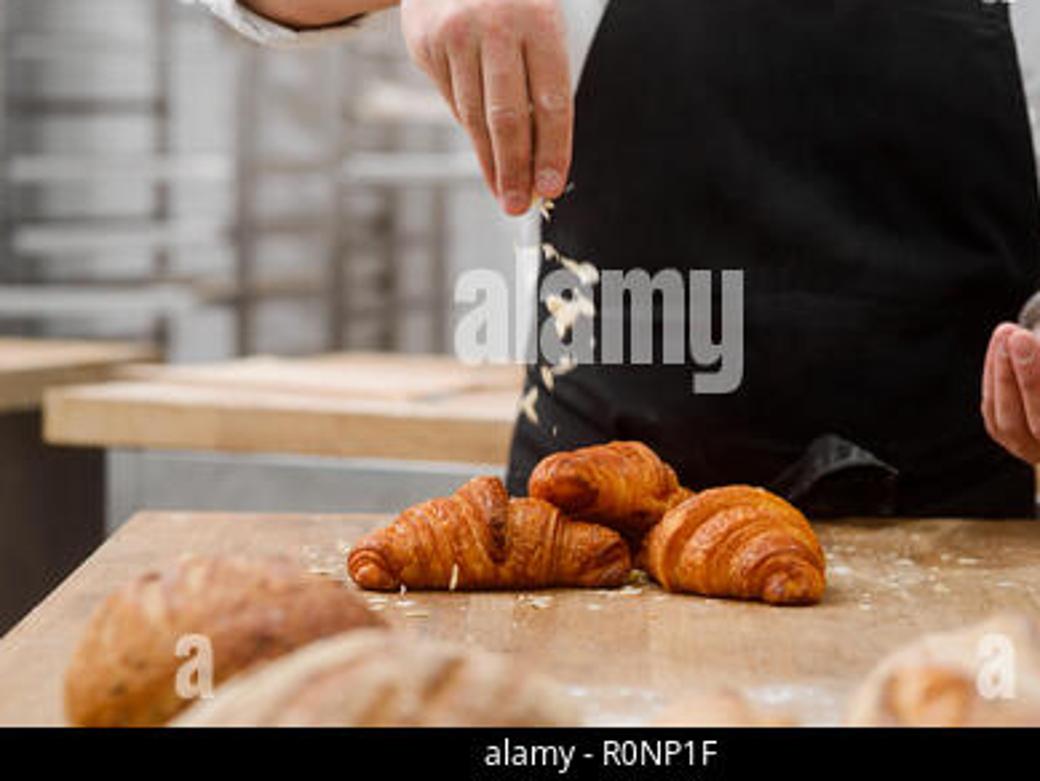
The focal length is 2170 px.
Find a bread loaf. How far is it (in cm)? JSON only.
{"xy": [196, 627], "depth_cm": 91.1}
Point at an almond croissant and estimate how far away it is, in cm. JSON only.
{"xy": [487, 546], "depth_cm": 114.3}
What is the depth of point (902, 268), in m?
1.329
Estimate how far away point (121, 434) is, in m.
1.784
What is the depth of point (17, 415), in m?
1.894
